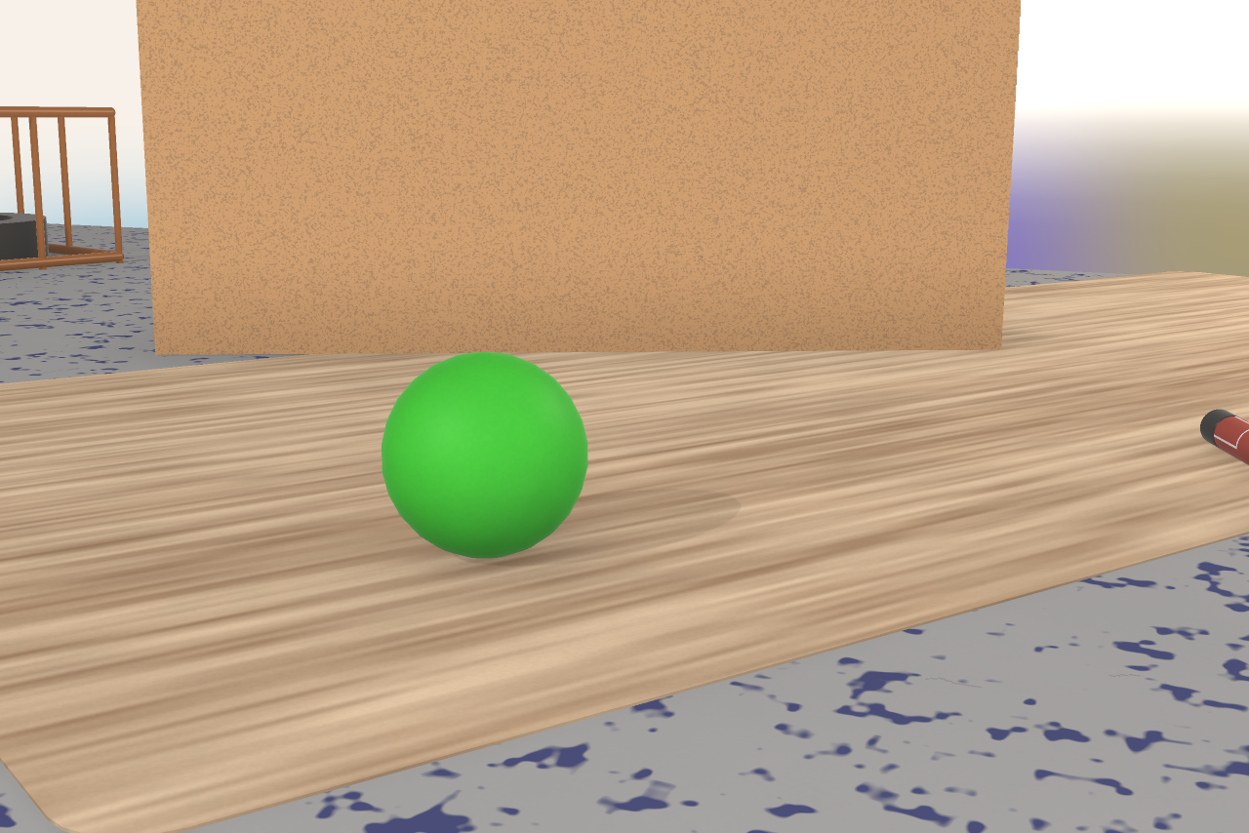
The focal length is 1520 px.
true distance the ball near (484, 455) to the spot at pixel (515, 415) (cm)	0.9
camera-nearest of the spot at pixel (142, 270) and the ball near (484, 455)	ball near (484, 455)
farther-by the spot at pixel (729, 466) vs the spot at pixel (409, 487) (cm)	9.2
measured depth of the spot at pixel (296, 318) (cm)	52.7
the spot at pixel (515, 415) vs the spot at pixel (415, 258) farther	spot at pixel (415, 258)
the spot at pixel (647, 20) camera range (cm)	51.7
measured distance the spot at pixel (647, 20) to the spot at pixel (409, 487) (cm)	28.6
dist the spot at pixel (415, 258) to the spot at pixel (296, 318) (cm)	4.6
